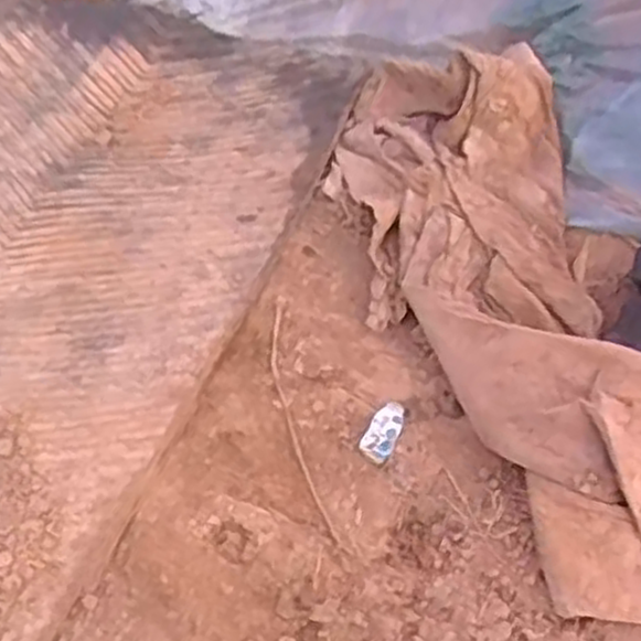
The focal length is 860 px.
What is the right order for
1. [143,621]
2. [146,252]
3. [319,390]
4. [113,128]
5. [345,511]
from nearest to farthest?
[143,621], [345,511], [319,390], [146,252], [113,128]

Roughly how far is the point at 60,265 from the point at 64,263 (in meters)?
0.012

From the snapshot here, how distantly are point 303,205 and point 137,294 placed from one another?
564 millimetres

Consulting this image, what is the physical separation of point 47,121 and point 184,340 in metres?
1.009

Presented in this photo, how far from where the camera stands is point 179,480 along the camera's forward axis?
73.84 inches

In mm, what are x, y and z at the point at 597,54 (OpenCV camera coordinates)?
(811, -762, 2571)

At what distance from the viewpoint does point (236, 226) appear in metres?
2.427

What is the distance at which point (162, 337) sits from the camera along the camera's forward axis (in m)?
2.141

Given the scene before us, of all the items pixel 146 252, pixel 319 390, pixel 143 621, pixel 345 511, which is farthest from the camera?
pixel 146 252

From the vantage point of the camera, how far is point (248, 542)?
5.782ft

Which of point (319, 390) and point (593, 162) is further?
point (593, 162)

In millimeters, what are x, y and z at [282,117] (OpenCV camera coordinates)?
(-106, -603, 2741)

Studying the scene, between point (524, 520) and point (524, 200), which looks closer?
point (524, 520)

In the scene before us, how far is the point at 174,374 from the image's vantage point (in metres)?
2.051

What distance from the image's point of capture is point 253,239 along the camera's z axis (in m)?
2.395

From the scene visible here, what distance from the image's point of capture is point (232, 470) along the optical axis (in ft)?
6.232

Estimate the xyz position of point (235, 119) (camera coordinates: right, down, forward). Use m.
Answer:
(-0.250, -0.596, 2.751)

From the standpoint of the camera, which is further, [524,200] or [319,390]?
[524,200]

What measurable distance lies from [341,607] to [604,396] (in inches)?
27.02

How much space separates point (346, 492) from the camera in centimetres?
186.1

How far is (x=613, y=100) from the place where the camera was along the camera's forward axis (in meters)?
2.474

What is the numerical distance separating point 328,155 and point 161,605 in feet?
4.721

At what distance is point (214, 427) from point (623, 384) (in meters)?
0.902
